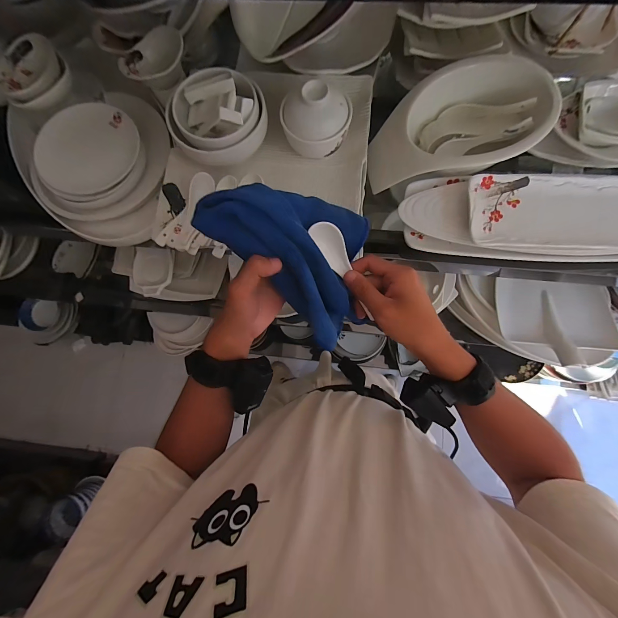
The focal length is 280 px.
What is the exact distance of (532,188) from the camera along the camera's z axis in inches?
17.32

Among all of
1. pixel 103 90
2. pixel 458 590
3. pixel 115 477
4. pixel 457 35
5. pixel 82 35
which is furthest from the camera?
pixel 82 35

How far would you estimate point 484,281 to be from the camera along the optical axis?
731 millimetres

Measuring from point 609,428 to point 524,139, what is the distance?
1535 millimetres

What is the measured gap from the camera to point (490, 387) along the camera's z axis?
29.4 centimetres

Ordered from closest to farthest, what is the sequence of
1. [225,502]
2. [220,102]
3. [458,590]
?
[458,590]
[225,502]
[220,102]

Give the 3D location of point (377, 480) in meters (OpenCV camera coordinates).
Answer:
(0.058, 0.147, 0.242)

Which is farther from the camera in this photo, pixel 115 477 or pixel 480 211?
pixel 480 211

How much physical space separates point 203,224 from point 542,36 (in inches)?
28.09

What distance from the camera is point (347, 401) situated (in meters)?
0.380

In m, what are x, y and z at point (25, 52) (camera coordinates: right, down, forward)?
(-0.488, -0.441, 0.488)

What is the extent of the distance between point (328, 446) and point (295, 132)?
428mm

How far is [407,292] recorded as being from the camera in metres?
0.288

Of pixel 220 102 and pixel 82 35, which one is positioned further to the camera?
pixel 82 35

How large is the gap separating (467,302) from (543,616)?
0.662 metres

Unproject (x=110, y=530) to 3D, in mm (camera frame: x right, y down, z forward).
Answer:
(-162, 180, 231)

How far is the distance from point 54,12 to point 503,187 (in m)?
0.912

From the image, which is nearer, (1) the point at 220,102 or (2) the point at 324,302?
(2) the point at 324,302

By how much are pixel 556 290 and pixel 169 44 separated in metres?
0.968

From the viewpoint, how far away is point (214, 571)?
176 mm

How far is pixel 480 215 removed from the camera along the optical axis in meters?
0.436

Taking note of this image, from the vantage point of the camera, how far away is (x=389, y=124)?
1.609 feet

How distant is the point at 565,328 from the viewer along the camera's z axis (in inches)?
26.46
